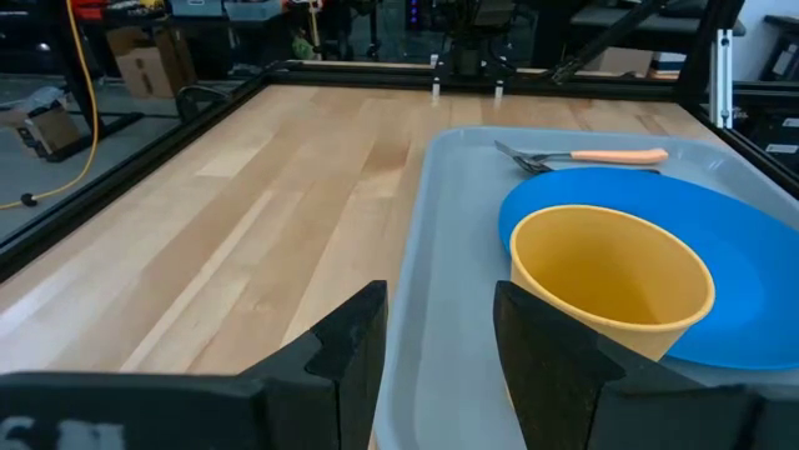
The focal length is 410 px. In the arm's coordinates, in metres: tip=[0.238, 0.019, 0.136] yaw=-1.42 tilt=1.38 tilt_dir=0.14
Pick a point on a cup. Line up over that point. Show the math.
Cup: at (611, 281)
Where the gripper would land: below the picture
Offset right in the picture: about 0.099 m
Offset up in the picture: about 0.081 m
Picture right, in the arm's axes = (cos(yaw), sin(yaw)) = (cos(-1.42), sin(-1.42)) = (0.150, -0.989)
Picture up, in the arm's axes = (-sin(yaw), cos(yaw)) = (0.989, 0.150)
Move = offset right * picture right + offset up * picture up = 0.099 * (0.150, -0.989) + 0.081 * (0.989, 0.150) = (0.095, -0.086) m
Target = tip + move = (0.238, 0.019) + (0.095, -0.086) = (0.333, -0.067) m
Distance to move = sqrt(0.095^2 + (-0.086)^2) = 0.128 m
Lined up already (within 0.02 m)? 0.128 >= 0.02, so no
